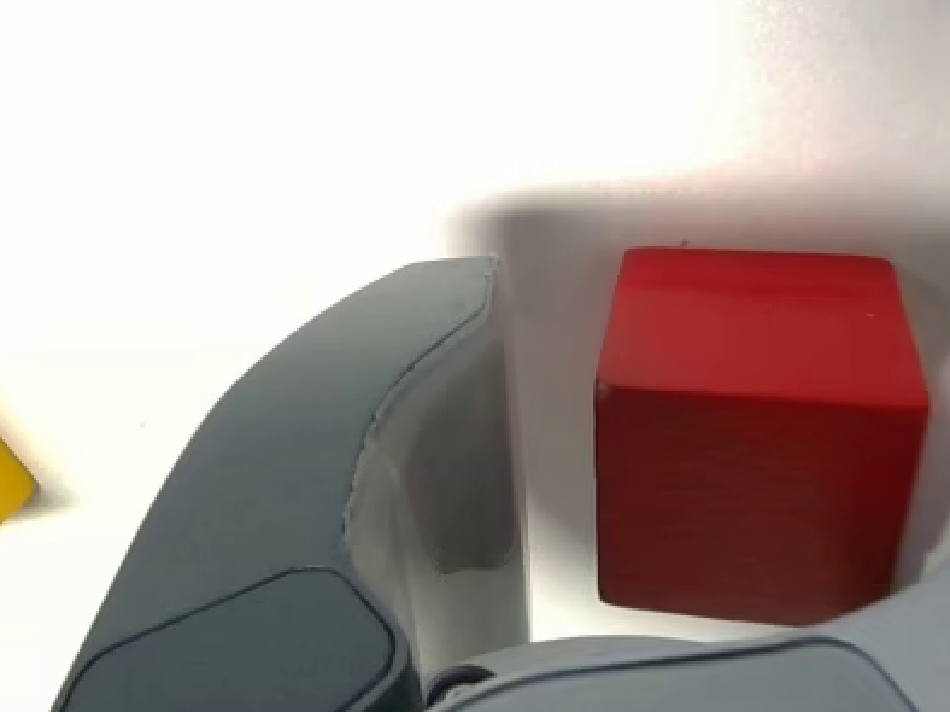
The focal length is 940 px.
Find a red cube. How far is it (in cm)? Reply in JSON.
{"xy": [758, 382], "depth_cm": 11.2}
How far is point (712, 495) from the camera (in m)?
0.117
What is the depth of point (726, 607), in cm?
12.6
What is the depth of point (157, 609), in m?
0.074
